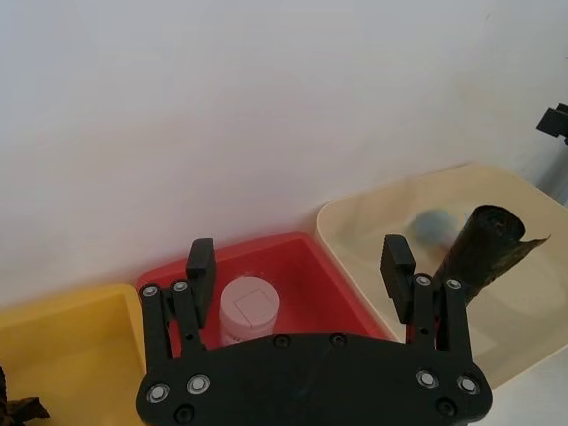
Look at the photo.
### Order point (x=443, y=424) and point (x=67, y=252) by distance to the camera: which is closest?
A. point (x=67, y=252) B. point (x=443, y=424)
B. point (x=443, y=424)

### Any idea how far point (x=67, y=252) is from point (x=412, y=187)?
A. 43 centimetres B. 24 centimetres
A. 43 centimetres

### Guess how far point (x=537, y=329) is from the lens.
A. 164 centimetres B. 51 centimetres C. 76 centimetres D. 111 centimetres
B. 51 centimetres

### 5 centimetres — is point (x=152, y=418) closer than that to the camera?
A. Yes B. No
B. No

